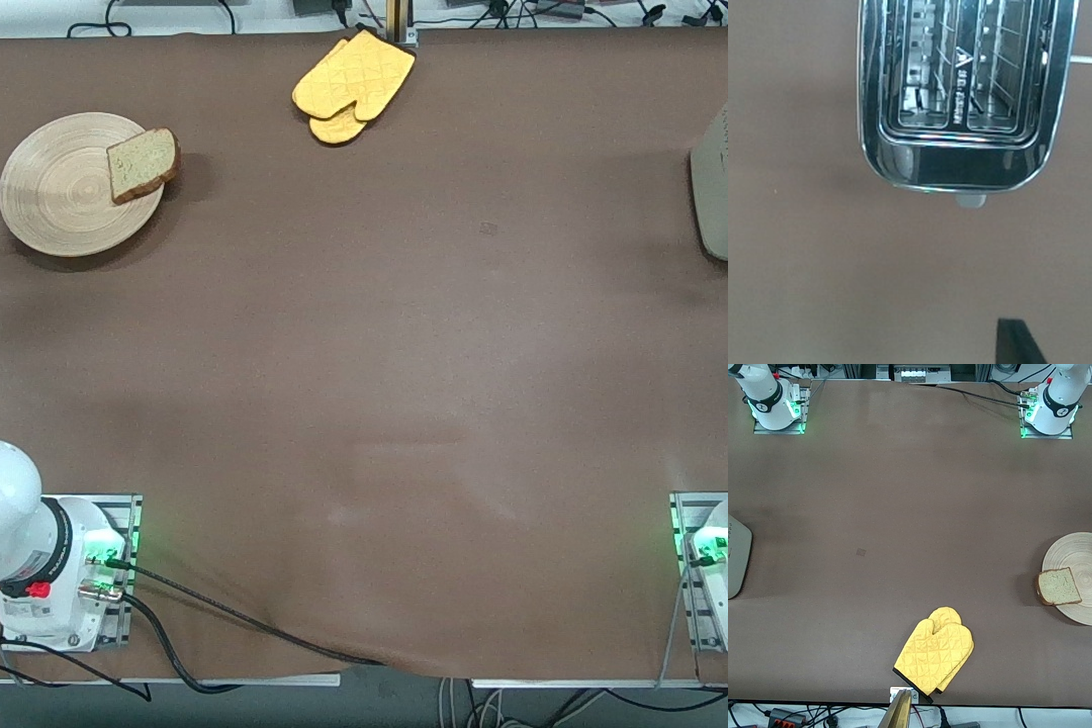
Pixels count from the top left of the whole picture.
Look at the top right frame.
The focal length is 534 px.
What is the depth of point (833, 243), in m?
0.63
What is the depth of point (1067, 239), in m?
0.62
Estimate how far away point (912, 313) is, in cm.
65.1
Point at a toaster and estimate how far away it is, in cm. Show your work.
Pixel: (970, 73)
Endpoints: (859, 12), (1073, 33)
Apparent size = sqrt((1073 - 859)^2 + (33 - 12)^2) = 215 px
Real size: about 15.5 cm
Distance from the camera = focal length * real size / apparent size = 534 * 15.5 / 215 = 38.5 cm
